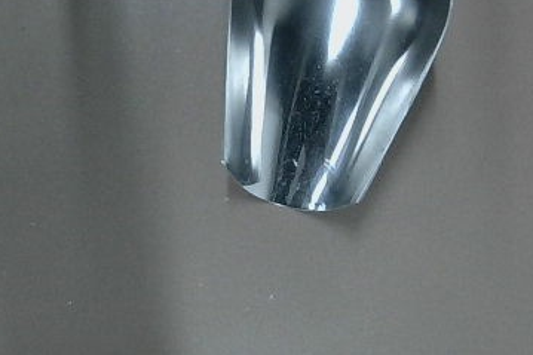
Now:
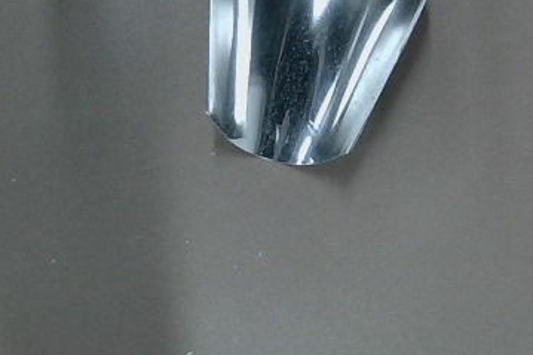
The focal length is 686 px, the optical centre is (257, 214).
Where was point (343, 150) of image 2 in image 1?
[354, 199]
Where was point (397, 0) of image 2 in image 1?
[406, 55]
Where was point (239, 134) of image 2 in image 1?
[253, 181]
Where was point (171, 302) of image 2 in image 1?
[184, 341]
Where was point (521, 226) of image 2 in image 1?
[523, 270]
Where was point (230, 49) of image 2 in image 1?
[246, 100]
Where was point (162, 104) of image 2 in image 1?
[177, 150]
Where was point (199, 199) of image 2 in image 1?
[212, 242]
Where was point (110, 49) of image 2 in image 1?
[127, 97]
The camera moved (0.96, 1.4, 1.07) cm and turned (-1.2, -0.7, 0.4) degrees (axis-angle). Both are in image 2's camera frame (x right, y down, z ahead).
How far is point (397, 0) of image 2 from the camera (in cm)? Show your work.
In image 1: (406, 55)
Lens distortion: small
With the camera's turn undone = (406, 55) rotated by (1.2, 0.7, -0.4) degrees = (414, 38)
Shift in y = 38 - 0 = 38 px
Pixels from centre = 38 - 214 = -176 px
Depth = (focal length × move down - pixels from centre × move ahead) / shift = (686 × 1.4 - (-176) × 1.07) / 38 = (960.4 - (-188.32)) / 38 = 1148.72 / 38 = 30.2 cm
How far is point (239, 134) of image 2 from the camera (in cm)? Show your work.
In image 1: (253, 181)
Lens distortion: small
With the camera's turn undone = (253, 181) rotated by (1.2, 0.7, -0.4) degrees = (261, 167)
Shift in y = 167 - 134 = 33 px
Pixels from centre = 167 - 214 = -47 px
Depth = (focal length × move down - pixels from centre × move ahead) / shift = (686 × 1.4 - (-47) × 1.07) / 33 = (960.4 - (-50.29)) / 33 = 1010.69 / 33 = 30.6 cm
